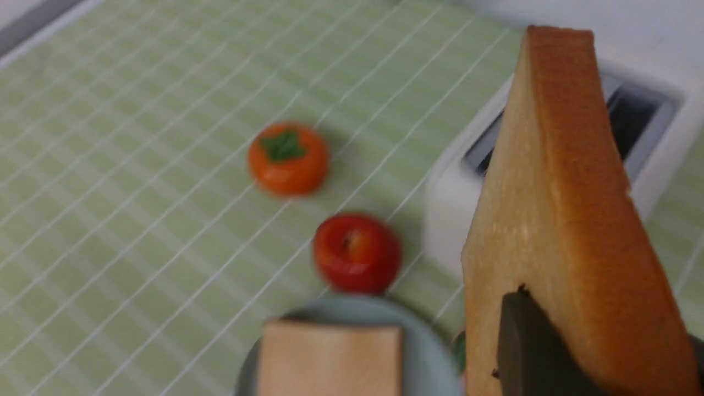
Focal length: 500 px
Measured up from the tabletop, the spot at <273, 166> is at 59 mm.
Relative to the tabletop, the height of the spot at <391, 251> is 69 mm.
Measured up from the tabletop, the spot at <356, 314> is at 15 mm.
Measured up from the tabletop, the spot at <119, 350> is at 0 mm.
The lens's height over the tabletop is 431 mm.
